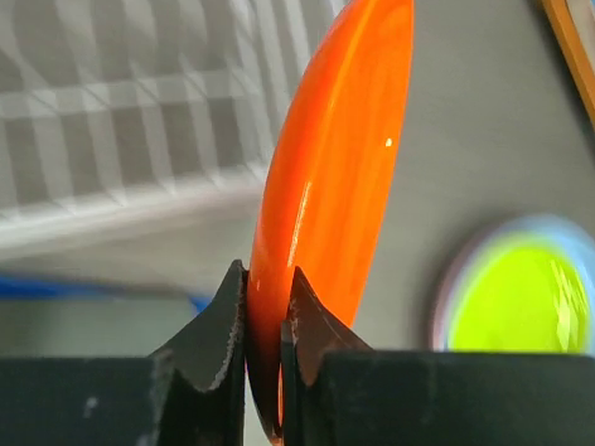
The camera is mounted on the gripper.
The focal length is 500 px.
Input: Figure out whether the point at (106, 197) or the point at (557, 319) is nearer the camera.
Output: point at (106, 197)
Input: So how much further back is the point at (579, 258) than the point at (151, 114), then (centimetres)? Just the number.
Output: 12.5
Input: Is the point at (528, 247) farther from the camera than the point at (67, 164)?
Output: Yes
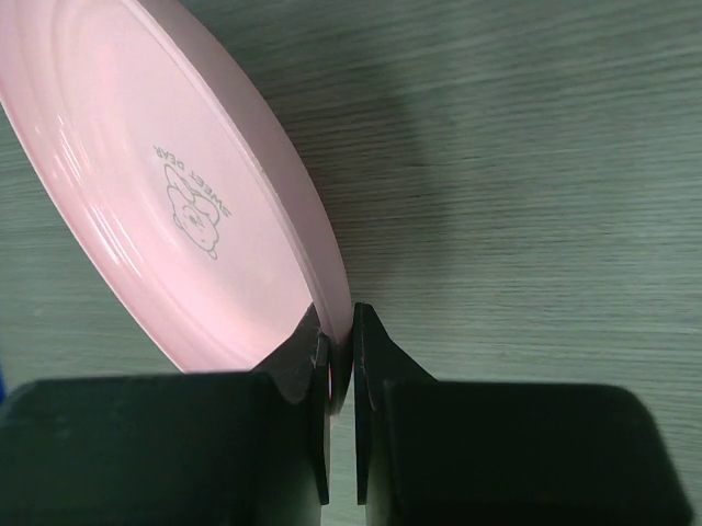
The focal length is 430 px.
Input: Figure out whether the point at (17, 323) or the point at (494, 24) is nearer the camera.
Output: point at (494, 24)
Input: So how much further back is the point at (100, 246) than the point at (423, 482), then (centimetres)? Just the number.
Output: 18.4
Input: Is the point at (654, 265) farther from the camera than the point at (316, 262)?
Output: Yes
